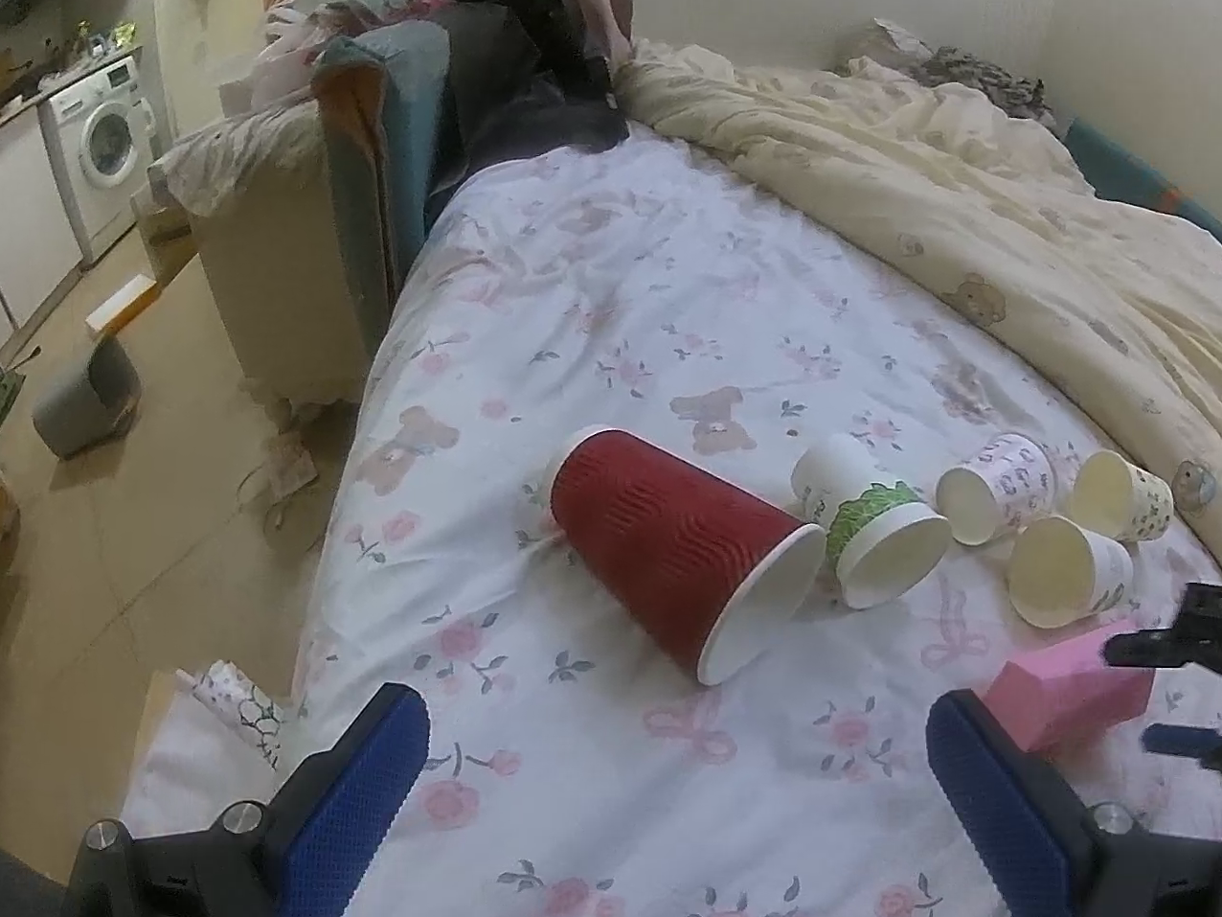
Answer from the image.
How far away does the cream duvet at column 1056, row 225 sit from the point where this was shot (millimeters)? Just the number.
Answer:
683
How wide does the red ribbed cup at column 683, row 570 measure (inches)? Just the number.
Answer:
2.9
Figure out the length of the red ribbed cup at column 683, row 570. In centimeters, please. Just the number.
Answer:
13.7
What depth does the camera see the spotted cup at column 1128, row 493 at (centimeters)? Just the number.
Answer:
32.8
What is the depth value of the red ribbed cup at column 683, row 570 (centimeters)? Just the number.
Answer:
23.9
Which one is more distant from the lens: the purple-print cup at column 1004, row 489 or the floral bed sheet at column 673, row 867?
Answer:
purple-print cup
